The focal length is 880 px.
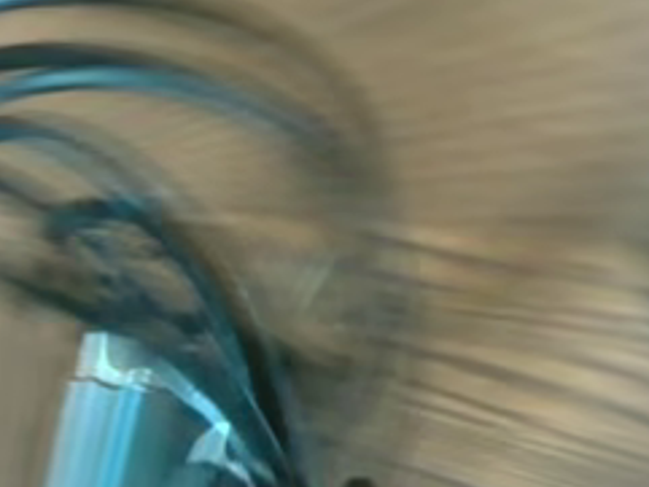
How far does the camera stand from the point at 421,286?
0.27 metres

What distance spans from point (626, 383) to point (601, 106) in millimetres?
74

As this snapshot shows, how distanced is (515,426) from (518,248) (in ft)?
0.16

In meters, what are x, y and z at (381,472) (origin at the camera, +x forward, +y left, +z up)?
(0.270, -0.017, -0.070)

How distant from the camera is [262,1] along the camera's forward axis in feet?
1.17

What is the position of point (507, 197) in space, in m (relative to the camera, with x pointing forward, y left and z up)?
(0.253, -0.053, 0.013)

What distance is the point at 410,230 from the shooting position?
278 mm

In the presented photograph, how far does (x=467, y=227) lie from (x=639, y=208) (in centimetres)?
5.4

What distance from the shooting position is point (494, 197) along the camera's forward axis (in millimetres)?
256

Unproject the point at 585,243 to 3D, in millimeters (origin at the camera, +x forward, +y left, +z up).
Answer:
(233, -69, 0)

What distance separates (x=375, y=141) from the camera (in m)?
0.29

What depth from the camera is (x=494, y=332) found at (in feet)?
0.82

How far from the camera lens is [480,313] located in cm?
25.3

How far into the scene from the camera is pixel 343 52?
12.36 inches

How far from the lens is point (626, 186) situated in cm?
22.7
